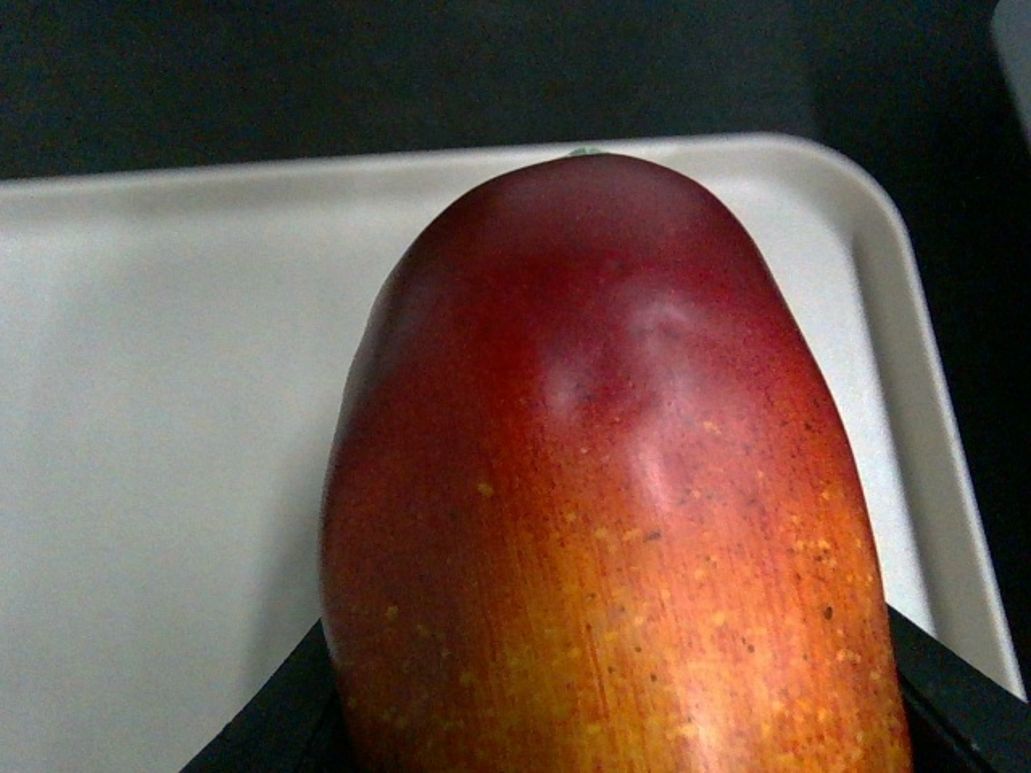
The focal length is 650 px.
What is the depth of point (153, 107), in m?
0.186
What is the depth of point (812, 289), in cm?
15.1
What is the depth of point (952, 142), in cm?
17.1
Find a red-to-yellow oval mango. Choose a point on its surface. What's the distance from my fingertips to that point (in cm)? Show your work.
Where the fingertips would meet: pixel (587, 546), depth ≈ 10.0 cm
Red-to-yellow oval mango: pixel (600, 559), depth ≈ 5.7 cm
Ahead = object depth − fingertip depth = 5.7 − 10.0 = -4.3 cm
Right of the fingertips ≈ -0.3 cm
Down from the fingertips ≈ -0.9 cm
Total distance = √(ahead² + right² + down²) = √((-4.3)² + (-0.3)² + (-0.9)²) = 4.4 cm
